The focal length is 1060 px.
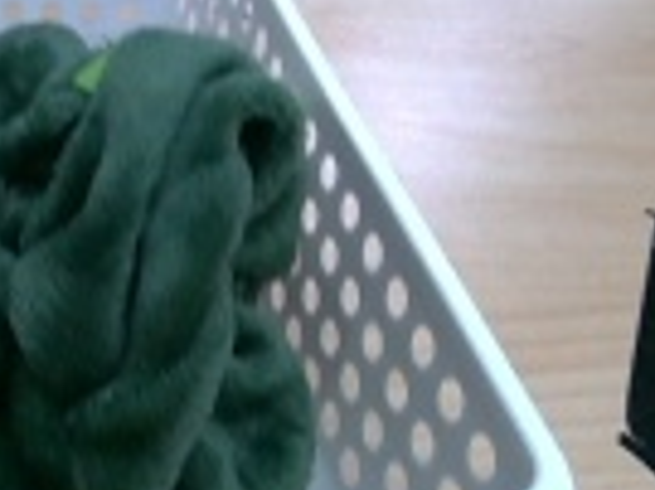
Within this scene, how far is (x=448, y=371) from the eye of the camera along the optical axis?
22.5 centimetres

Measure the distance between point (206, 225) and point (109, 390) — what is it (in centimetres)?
3.6

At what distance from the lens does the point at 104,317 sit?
194 mm

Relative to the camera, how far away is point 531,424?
0.679 ft

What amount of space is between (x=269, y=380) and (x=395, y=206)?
0.160 feet

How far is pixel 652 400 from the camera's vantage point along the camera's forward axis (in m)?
0.104

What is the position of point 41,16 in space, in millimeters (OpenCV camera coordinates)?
(-102, -81, 361)

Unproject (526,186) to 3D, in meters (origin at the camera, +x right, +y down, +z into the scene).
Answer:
(0.069, -0.021, 0.395)

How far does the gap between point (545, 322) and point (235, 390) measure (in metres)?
0.137

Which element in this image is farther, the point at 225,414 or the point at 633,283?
the point at 633,283

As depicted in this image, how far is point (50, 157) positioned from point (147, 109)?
0.037 metres

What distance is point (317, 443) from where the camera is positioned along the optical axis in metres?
0.274

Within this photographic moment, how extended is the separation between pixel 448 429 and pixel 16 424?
88mm

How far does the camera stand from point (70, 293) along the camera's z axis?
19.4cm

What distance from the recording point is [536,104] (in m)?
0.437

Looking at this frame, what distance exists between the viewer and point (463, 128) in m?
0.412

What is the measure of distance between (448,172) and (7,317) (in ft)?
0.700

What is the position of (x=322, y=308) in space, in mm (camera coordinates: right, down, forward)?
(-2, 16, 271)

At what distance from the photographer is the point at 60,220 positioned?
0.706 feet
